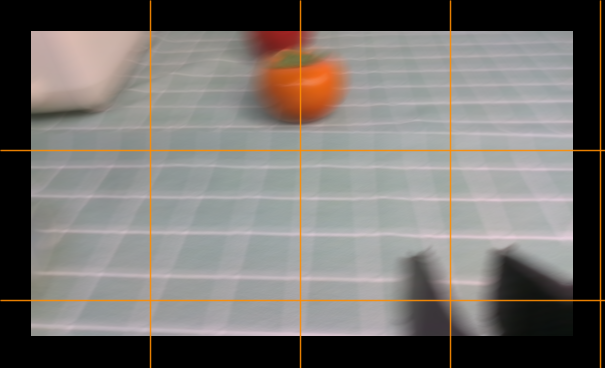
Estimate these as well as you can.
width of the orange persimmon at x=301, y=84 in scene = 0.08 m.
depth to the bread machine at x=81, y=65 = 0.38 m.
